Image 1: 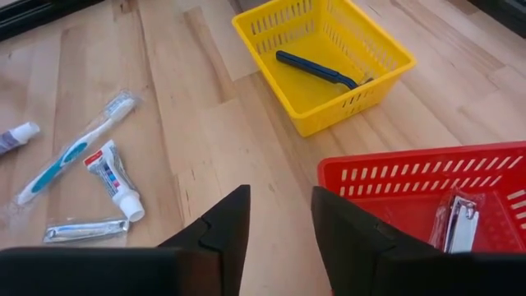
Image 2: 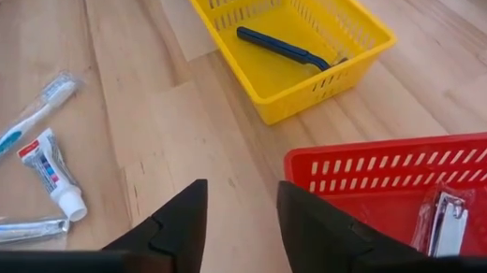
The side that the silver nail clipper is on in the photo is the right.
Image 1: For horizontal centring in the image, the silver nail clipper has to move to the left.
